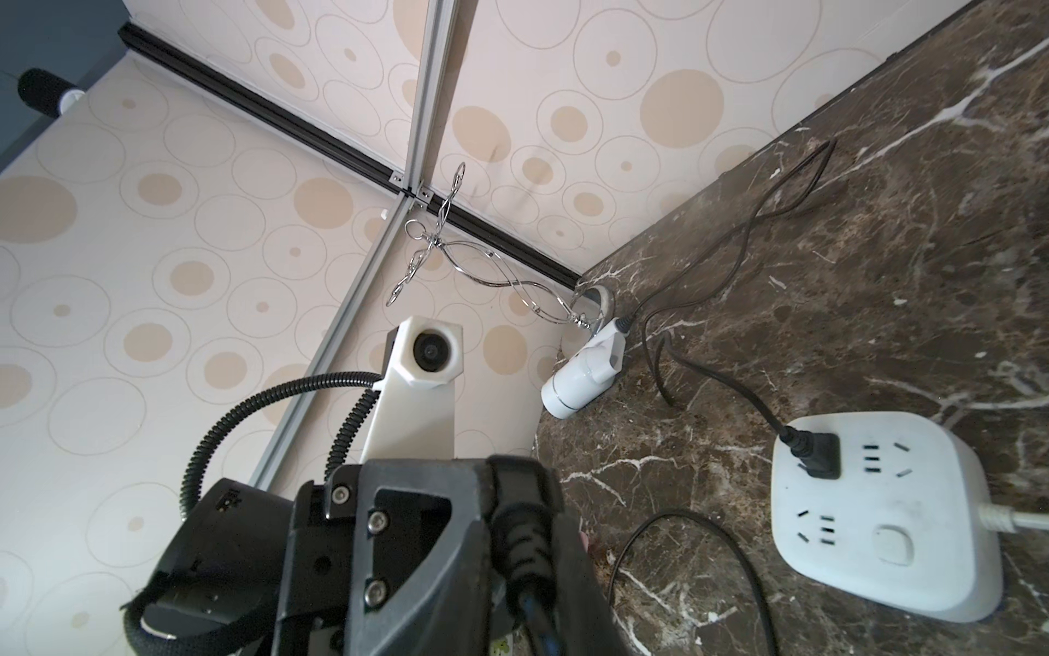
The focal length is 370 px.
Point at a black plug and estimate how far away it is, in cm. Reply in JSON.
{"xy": [814, 447], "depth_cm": 23.2}
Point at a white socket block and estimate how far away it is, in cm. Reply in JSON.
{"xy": [883, 531], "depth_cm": 20.1}
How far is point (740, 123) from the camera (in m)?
0.479
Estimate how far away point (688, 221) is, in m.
0.540
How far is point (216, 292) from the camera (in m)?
0.651
